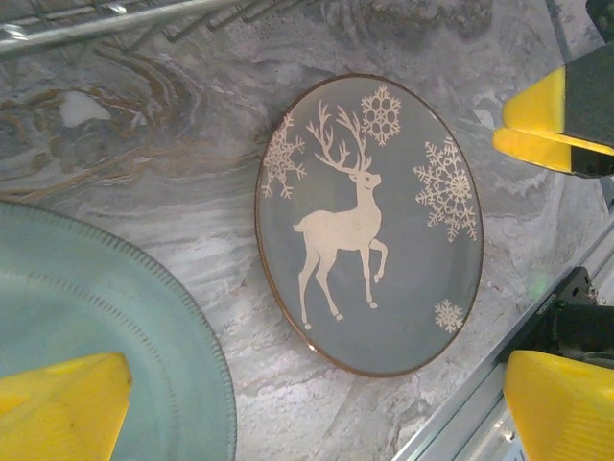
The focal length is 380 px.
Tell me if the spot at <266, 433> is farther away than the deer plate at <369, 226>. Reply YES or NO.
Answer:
NO
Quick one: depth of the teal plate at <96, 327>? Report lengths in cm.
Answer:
18.2 centimeters
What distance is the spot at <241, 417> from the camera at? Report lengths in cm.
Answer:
22.0 centimeters
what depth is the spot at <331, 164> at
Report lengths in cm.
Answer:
26.5 centimeters
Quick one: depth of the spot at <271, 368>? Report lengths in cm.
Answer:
23.3 centimeters
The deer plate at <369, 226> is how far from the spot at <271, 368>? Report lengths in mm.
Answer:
125 millimeters
